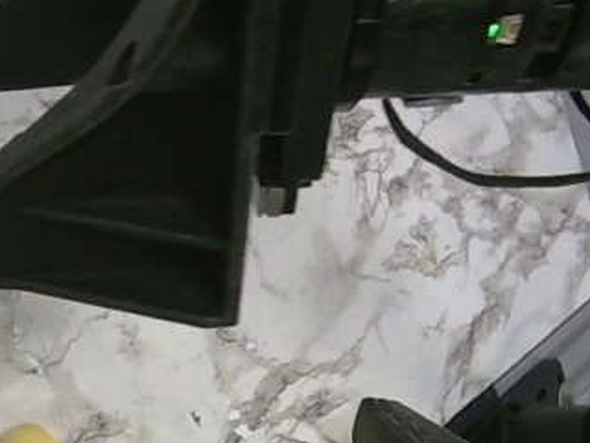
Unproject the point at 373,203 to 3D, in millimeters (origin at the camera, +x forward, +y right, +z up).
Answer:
(522, 47, 10)

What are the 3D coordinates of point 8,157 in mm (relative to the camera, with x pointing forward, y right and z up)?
(165, -61, 14)

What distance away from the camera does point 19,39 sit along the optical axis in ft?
0.797

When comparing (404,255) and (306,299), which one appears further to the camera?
(404,255)

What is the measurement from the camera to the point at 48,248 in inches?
7.06

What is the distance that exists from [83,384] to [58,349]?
0.065ft

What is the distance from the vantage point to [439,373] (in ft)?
1.781

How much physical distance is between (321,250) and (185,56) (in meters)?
0.333

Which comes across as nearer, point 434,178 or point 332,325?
point 332,325

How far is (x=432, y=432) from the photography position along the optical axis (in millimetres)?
123

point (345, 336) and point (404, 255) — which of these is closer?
point (345, 336)

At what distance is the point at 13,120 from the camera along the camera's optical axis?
334 mm

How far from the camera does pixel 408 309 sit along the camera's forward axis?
1.737 feet

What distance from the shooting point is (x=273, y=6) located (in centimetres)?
14.2

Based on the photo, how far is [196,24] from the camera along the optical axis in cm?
14.6

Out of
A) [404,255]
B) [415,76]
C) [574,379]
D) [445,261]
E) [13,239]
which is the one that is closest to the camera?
[13,239]

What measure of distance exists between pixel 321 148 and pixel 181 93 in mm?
48

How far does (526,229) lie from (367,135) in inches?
8.08

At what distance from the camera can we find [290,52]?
16.4 cm

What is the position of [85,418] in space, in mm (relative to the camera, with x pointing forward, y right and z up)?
(331, -90, -85)

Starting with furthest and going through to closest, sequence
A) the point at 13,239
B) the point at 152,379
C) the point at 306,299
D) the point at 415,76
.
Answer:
the point at 306,299 > the point at 152,379 > the point at 415,76 > the point at 13,239

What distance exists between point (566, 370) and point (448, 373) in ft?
0.563

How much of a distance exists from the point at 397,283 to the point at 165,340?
19.8cm
